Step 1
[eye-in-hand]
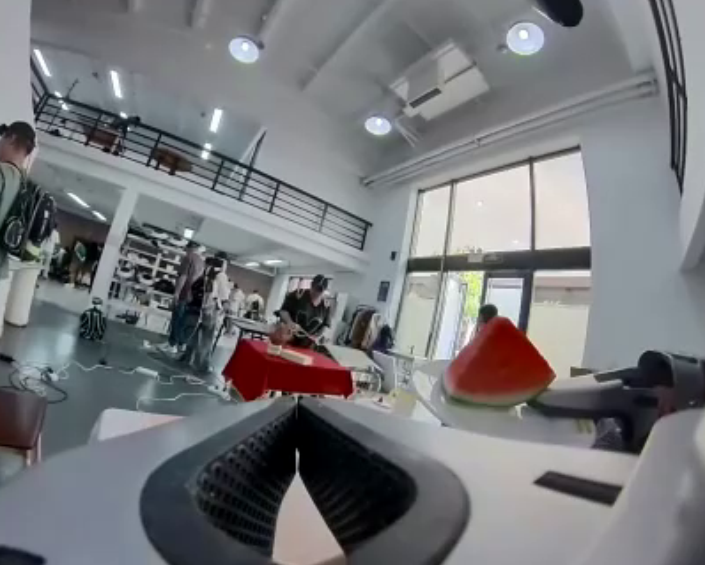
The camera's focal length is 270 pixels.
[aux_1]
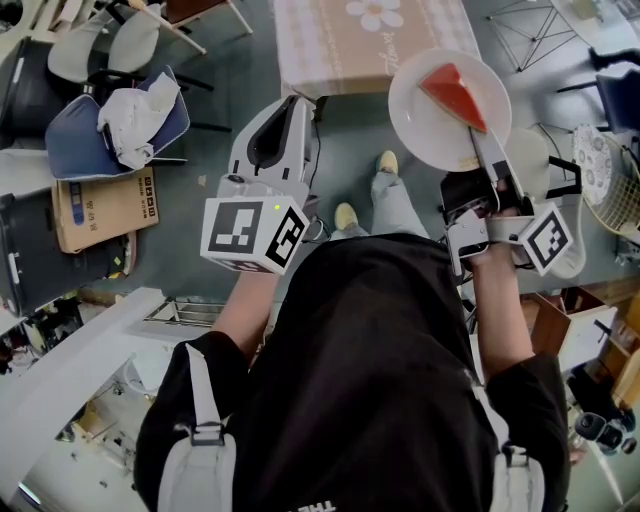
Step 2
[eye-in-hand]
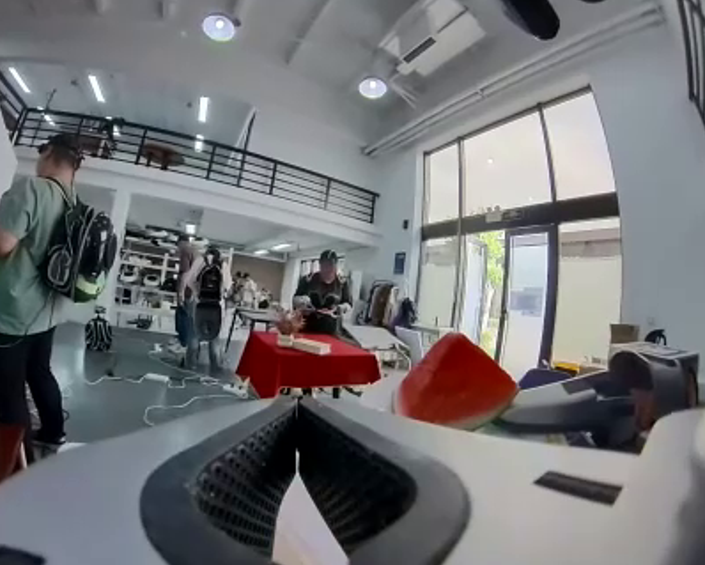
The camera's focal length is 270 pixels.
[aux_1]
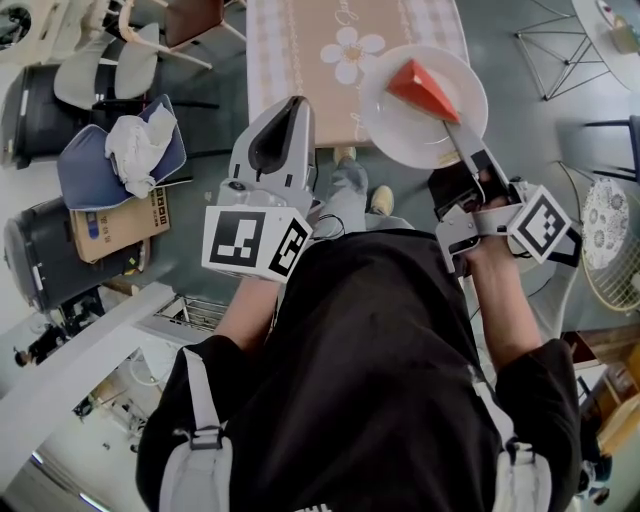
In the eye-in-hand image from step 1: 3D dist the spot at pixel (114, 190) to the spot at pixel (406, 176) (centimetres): 638
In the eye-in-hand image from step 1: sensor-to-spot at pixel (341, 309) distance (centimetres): 650
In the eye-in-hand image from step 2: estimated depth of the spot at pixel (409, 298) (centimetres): 499
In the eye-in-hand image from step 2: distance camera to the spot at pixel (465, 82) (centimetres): 421
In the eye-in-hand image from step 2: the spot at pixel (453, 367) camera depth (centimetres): 17
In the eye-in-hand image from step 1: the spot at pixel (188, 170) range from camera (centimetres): 443
